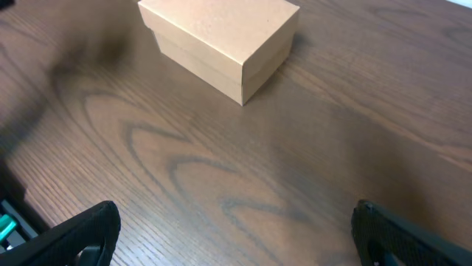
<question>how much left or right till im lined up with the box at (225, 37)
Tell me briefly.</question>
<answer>13 millimetres left, roughly.</answer>
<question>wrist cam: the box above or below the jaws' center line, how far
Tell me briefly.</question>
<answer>Target offset 54 millimetres up.</answer>
